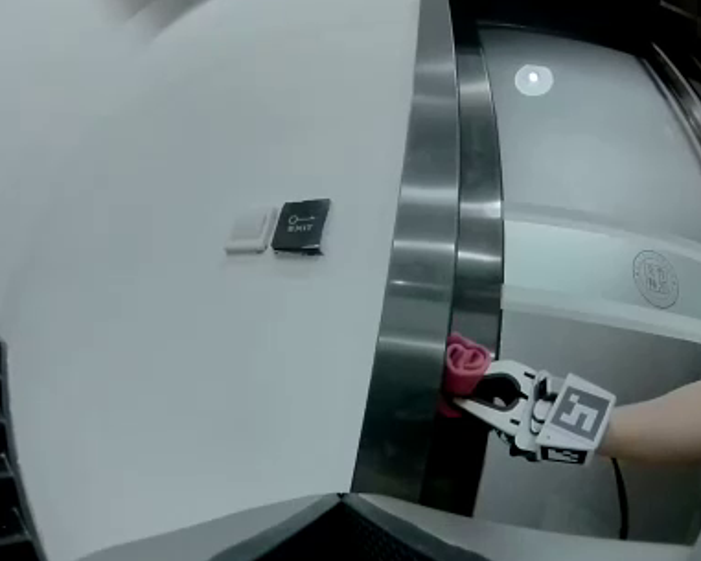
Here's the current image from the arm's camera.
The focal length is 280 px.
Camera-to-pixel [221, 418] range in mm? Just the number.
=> 361
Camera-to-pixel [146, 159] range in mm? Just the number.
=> 752
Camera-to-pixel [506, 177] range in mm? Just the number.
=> 594
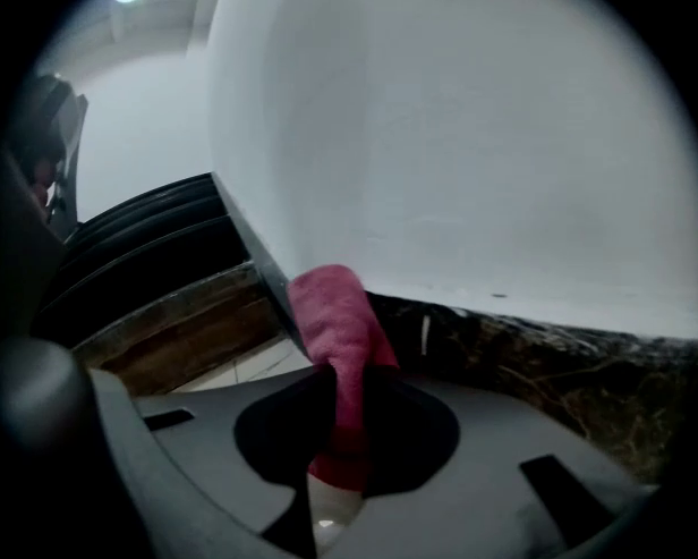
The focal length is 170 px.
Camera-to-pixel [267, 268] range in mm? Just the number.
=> 275
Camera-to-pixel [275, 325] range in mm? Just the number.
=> 319
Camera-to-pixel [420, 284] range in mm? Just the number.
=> 98
